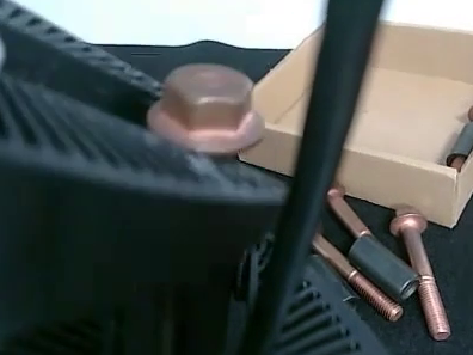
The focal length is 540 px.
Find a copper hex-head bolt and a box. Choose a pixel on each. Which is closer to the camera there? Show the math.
Copper hex-head bolt: at (407, 225), depth ~ 28.8 cm
Box: at (427, 75), depth ~ 40.2 cm
Compare the depths: 28.8 < 40.2
Answer: copper hex-head bolt
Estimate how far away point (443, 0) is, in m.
0.408
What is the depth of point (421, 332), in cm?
25.0
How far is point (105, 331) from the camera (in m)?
0.090
